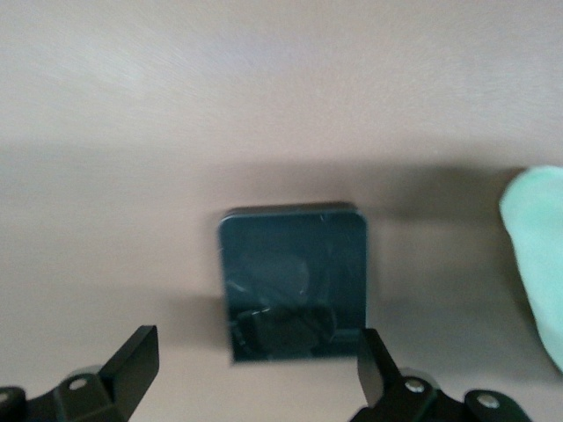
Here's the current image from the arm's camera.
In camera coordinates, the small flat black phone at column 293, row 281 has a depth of 17.9 cm.
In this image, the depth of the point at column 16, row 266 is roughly 18.6 cm.
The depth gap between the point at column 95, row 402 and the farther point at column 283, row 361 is 9.3 cm.
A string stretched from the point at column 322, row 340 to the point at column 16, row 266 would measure 17.4 cm.
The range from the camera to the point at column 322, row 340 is 18.7 cm.
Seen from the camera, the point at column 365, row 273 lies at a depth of 18.0 cm.
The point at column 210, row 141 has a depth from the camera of 17.1 cm.
